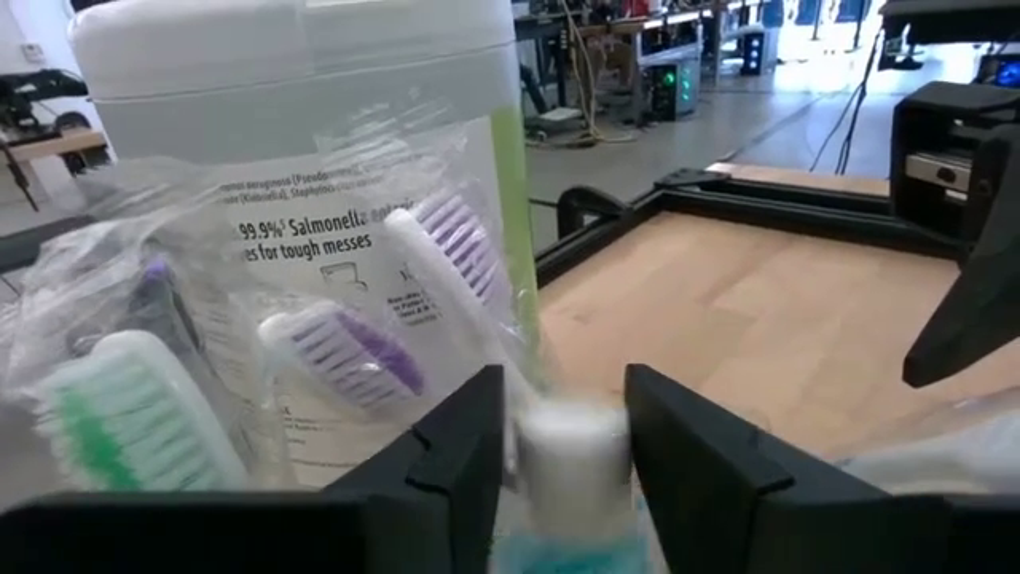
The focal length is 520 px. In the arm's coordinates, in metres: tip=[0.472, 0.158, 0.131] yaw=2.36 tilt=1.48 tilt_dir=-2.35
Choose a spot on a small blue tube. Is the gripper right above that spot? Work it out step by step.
Small blue tube: at (569, 479)
Spot straight below the gripper: below the picture
Offset right in the picture ≈ -0.001 m
Offset up in the picture ≈ -0.021 m (measured in the arm's xy plane; from this camera angle, the point appears above the landing spot)
Picture right, in the arm's axes = (cos(yaw), sin(yaw)) = (cos(2.36), sin(2.36)) = (-0.710, 0.704)
Picture up, in the arm's axes = (-sin(yaw), cos(yaw)) = (-0.704, -0.710)
Move = offset right * picture right + offset up * picture up = -0.001 * (-0.710, 0.704) + (-0.021) * (-0.704, -0.710) = (0.015, 0.014) m
Goal = tip + move = (0.472, 0.158) + (0.015, 0.014) = (0.487, 0.172) m
Length of the move = sqrt(0.015^2 + 0.014^2) = 0.021 m
Lined up (within 0.02 m)? 0.021 >= 0.02, so no
